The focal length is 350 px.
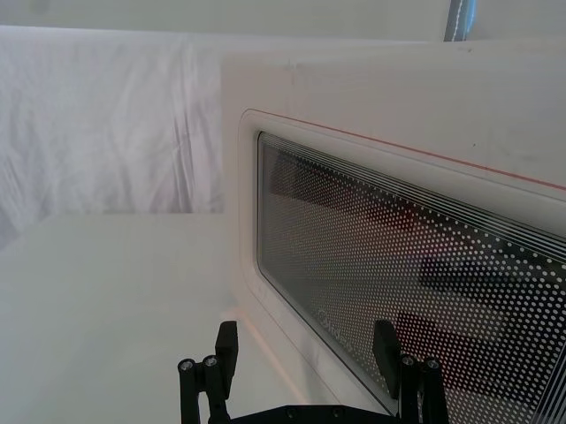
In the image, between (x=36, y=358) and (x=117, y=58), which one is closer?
(x=36, y=358)

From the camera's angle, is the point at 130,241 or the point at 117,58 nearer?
the point at 130,241

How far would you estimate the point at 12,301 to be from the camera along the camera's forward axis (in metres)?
0.389

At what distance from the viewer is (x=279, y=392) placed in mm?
287

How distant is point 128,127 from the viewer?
64.2 cm

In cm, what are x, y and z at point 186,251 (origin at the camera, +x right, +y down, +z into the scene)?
(-14.3, 5.6, 50.6)

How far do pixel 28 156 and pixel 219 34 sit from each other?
16.47 inches

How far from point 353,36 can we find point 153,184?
23.10 inches

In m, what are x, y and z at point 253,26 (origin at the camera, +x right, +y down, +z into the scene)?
(-0.076, -0.445, 0.828)

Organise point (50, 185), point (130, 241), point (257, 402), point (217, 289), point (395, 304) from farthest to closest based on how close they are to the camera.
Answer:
point (50, 185) → point (130, 241) → point (217, 289) → point (257, 402) → point (395, 304)

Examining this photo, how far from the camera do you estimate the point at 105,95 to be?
62.0 cm

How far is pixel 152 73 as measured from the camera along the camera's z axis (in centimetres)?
61.3

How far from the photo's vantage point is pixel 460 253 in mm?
154

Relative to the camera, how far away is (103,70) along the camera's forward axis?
0.605m

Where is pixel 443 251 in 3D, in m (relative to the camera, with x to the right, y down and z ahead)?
(0.072, 0.018, 0.159)

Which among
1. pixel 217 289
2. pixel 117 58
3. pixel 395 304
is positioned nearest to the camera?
pixel 395 304

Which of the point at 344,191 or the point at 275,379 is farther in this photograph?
the point at 275,379

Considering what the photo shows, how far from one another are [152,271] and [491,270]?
1.330 ft

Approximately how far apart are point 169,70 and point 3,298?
42.8 centimetres

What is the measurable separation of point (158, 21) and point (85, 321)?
720mm

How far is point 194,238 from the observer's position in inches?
21.36

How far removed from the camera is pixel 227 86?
29.7cm

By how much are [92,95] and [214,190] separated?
10.72 inches
